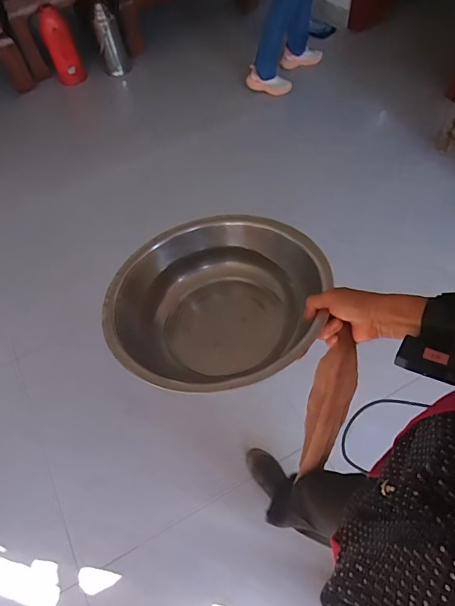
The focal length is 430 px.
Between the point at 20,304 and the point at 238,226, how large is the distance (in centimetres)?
177.3

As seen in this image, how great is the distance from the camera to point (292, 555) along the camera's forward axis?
1.212 m

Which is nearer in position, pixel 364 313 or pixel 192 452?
pixel 364 313

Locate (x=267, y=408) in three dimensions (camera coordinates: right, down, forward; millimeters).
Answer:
(131, 345, 1393)

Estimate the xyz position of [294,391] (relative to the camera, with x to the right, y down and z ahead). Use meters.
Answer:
(0.217, 0.286, 1.383)

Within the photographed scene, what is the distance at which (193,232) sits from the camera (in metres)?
0.693

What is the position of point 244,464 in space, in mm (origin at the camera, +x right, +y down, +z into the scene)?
(54, 505, 1338)

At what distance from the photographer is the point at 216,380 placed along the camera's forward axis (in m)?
0.609

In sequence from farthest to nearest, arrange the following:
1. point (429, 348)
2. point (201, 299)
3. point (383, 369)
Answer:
point (383, 369)
point (201, 299)
point (429, 348)

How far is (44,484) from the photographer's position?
1360 millimetres

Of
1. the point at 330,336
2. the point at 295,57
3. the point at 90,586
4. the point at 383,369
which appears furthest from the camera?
the point at 295,57

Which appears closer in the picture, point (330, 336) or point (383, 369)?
point (330, 336)

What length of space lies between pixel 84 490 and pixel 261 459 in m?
0.560

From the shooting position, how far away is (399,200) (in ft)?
6.650

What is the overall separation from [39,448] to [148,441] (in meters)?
0.397

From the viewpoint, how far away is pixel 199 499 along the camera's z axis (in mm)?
1280

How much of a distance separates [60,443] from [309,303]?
117.6 cm

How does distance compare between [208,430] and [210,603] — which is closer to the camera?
[210,603]

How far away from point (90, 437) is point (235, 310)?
942 millimetres

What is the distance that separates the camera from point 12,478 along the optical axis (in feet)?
4.730

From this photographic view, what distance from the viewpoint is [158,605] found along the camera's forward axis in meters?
1.174

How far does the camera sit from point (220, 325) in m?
0.670

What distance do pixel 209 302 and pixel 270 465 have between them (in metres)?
0.795
